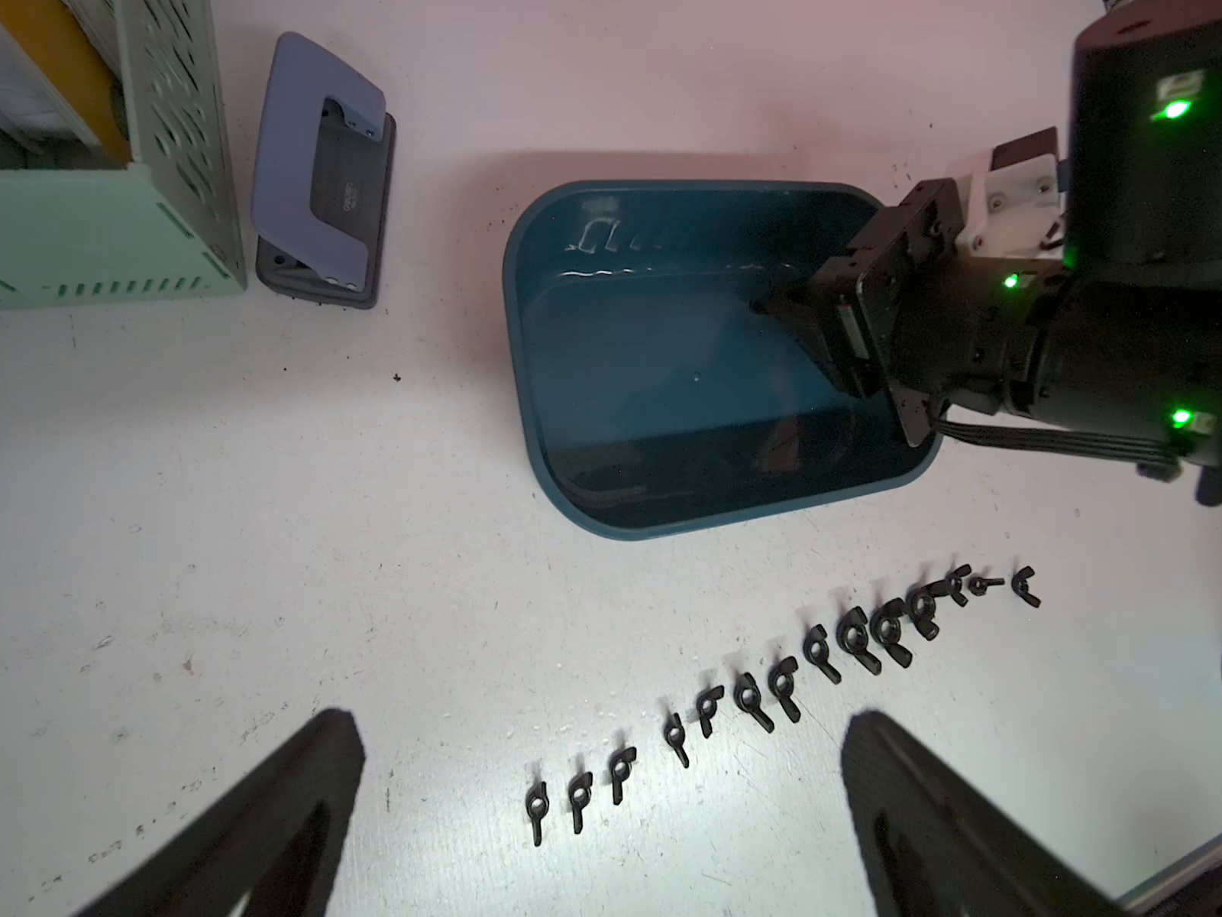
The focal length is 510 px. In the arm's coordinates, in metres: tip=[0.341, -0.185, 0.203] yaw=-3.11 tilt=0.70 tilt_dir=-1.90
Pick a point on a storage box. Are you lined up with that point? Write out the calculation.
Storage box: at (657, 380)
Where the gripper would land, going straight down: (501, 617)
Gap right in the picture ≈ 0.090 m
Gap up in the picture ≈ 0.127 m
Picture right, in the arm's axes = (cos(yaw), sin(yaw)) = (cos(-3.11), sin(-3.11)) = (-1.000, -0.032)
Picture up, in the arm's axes = (-sin(yaw), cos(yaw)) = (0.032, -1.000)
Move = gap right × picture right + gap up × picture up = 0.090 × (-1.000, -0.032) + 0.127 × (0.032, -1.000) = (-0.086, -0.130) m
Target = tip + move = (0.341, -0.185) + (-0.086, -0.130) = (0.255, -0.315) m
Distance to move = √((-0.086)² + (-0.130)²) = 0.156 m
Lined up (within 0.02 m)? 0.156 ≥ 0.02, so no
